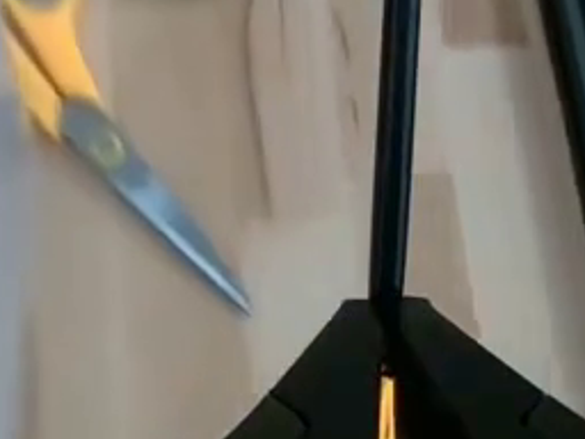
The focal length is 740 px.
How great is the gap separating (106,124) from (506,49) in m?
0.172

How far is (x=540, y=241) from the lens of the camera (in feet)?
0.985

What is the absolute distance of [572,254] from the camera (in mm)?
300

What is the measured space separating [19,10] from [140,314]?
128mm

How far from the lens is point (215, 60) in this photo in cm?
30.5

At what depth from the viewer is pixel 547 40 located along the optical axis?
32.5 centimetres

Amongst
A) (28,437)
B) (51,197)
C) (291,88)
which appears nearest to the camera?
(28,437)

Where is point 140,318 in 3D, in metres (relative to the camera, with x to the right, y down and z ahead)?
(-0.055, 0.036, 0.275)

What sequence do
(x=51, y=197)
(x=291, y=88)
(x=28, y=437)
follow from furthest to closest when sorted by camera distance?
(x=291, y=88)
(x=51, y=197)
(x=28, y=437)

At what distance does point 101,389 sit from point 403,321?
195 millimetres

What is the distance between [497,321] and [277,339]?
3.40 inches

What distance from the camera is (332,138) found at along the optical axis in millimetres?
302

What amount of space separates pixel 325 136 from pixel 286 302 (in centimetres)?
7.0

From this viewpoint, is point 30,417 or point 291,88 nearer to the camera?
point 30,417

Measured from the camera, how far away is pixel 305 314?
0.282 meters

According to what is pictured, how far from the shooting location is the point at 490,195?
0.303m

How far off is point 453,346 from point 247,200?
20.8 cm

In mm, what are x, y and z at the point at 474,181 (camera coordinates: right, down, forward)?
(75, -16, 304)

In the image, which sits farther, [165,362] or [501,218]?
[501,218]

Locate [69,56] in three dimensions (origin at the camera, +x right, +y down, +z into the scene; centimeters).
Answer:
(-8.5, -6.2, 28.8)

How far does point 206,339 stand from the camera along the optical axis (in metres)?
0.276

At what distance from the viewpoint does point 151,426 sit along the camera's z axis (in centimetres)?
26.6

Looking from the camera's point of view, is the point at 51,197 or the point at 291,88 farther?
the point at 291,88
